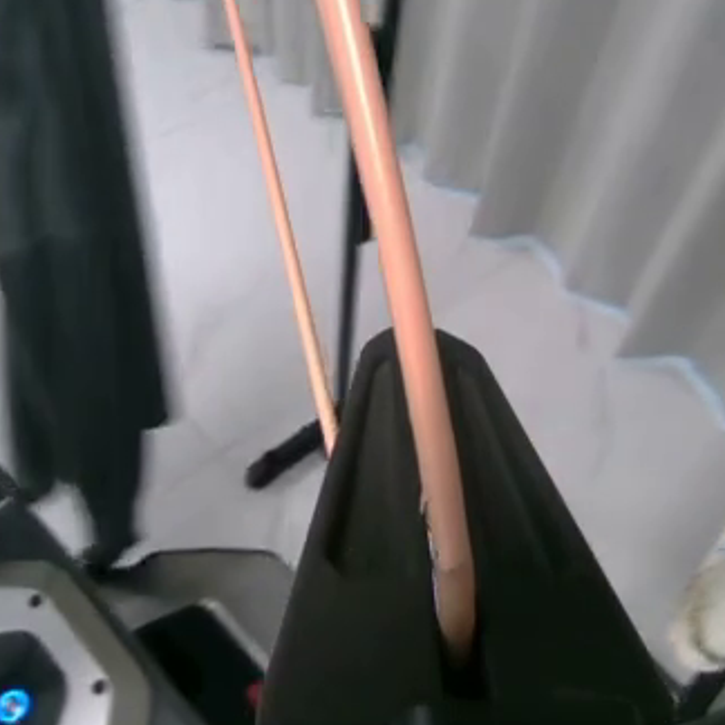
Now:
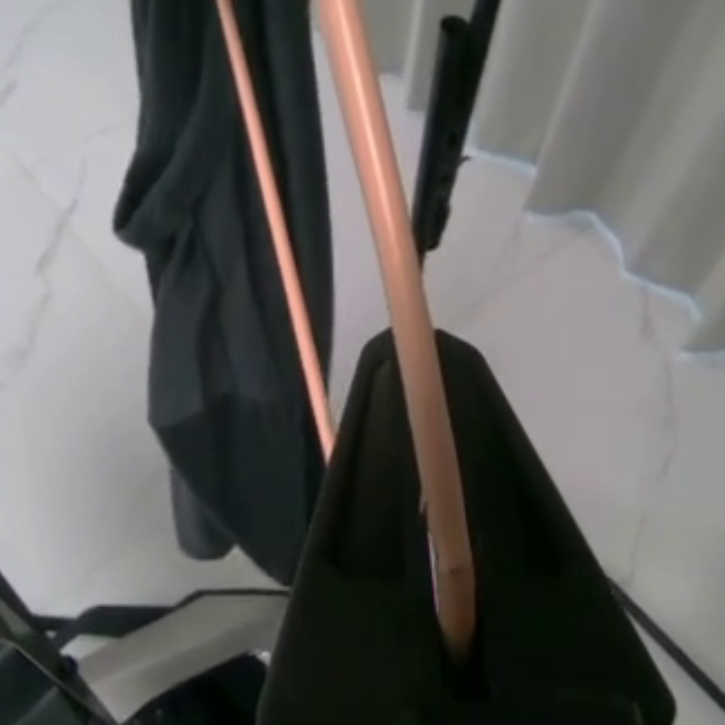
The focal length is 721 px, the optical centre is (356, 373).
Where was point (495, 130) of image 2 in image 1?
[441, 164]
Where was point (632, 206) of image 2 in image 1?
[564, 230]
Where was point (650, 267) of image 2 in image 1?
[583, 284]
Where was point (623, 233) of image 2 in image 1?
[559, 255]
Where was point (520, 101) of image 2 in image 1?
[461, 138]
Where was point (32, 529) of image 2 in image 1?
hidden
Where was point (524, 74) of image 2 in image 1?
[463, 114]
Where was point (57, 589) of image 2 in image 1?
hidden
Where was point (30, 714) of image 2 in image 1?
out of view
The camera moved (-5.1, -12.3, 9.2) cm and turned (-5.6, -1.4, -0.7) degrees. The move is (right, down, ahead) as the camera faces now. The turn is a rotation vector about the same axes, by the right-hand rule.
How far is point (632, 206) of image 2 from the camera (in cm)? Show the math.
In image 1: (564, 230)
Lens distortion: small
With the camera's turn undone = (564, 230) rotated by (5.6, 1.4, 0.7) degrees = (591, 156)
Parallax in y = 156 - 206 = -50 px
Pixels from centre = 156 - 373 = -217 px
Depth = (focal length * move down - pixels from centre * move ahead) / parallax = (721 * (-12.3) - (-217) * 9.2) / (-50) = (-8868.3 - (-1996.4)) / (-50) = -6871.9 / (-50) = 137.4 cm
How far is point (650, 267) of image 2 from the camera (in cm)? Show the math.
In image 1: (583, 284)
Lens distortion: small
With the camera's turn undone = (583, 284) rotated by (5.6, 1.4, 0.7) degrees = (608, 213)
Parallax in y = 213 - 267 = -54 px
Pixels from centre = 213 - 373 = -160 px
Depth = (focal length * move down - pixels from centre * move ahead) / parallax = (721 * (-12.3) - (-160) * 9.2) / (-54) = (-8868.3 - (-1472)) / (-54) = -7396.3 / (-54) = 137.0 cm
